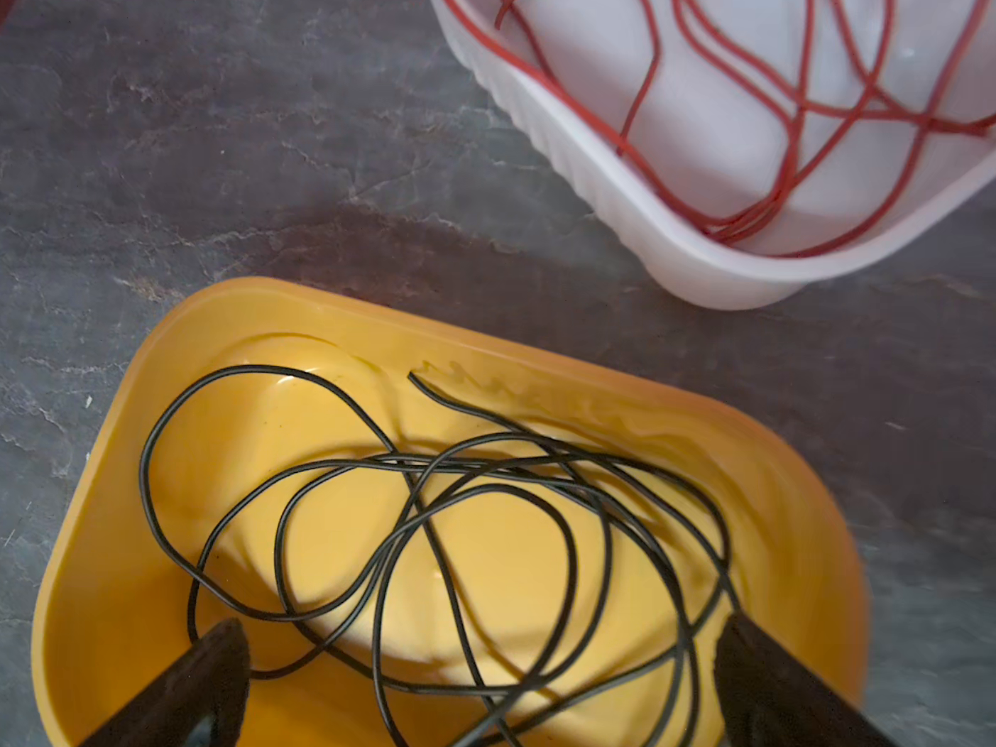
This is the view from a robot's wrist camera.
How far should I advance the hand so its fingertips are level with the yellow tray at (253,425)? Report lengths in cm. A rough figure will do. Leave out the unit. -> 14
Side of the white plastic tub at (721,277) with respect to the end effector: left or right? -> right
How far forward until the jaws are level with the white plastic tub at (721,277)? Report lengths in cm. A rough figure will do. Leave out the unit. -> 8
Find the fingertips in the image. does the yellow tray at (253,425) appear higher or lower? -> higher
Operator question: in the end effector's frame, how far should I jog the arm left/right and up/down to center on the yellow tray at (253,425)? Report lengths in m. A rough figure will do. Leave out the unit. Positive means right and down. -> [-0.11, 0.04]
